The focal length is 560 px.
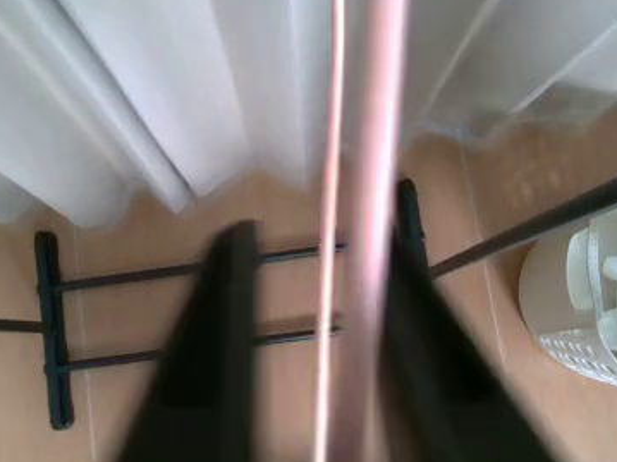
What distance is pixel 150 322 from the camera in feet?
3.69

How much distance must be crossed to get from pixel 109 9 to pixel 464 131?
33.49 inches

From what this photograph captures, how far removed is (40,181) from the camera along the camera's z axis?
0.86 meters

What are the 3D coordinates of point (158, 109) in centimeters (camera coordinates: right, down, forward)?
(-19.5, -15.8, 72.4)

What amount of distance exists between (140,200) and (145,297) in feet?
0.69

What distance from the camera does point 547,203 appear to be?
1.21 meters

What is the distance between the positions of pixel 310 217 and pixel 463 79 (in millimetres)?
392

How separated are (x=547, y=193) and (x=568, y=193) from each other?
41 mm

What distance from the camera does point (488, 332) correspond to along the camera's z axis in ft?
3.76

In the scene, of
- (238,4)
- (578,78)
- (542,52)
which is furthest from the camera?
(578,78)

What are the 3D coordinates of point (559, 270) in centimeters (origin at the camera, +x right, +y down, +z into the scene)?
(39.5, 6.4, 92.1)

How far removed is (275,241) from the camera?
1.17 metres

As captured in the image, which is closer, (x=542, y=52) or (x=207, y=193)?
(x=542, y=52)

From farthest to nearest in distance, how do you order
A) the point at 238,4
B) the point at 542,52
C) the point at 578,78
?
the point at 578,78
the point at 542,52
the point at 238,4

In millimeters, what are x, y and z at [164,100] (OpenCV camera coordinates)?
(-185, -166, 711)

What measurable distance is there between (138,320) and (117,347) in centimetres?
7.0

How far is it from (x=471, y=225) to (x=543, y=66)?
15.20 inches

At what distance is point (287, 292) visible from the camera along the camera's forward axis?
3.770 ft

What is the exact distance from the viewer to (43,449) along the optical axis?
106.2cm

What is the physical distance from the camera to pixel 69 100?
764 mm

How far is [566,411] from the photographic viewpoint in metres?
1.12

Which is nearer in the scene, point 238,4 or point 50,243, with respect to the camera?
point 238,4

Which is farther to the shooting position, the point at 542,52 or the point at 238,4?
the point at 542,52
